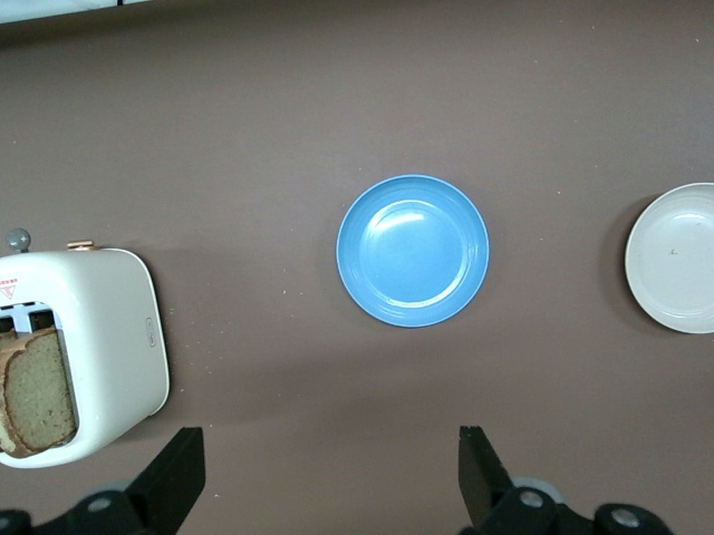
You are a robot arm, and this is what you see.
lateral delta fingertips to the slice @ (38, 420)
Measure in inches. A rough figure will do.
left: 11 inches
How far in front of the tool tip does the slice @ (38, 420) sit along the tool axis, ignoring sideways offset in inches? A rough figure will do.
9 inches
how much do we shift the wrist sideways to center the fingers on the toaster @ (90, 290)
Measure in inches. A rough figure will do.
left: 11 inches
What is the lateral distance, with direction, from the gripper tips to the blue plate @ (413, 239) in inches? A rough figure will do.
right: 3 inches
By how much should the gripper move forward to bring its tips level with the toaster in inches? A rough figure will do.
12 inches
If I'm looking through this camera, how far away is the blue plate in inches? A rough figure will do.
23 inches
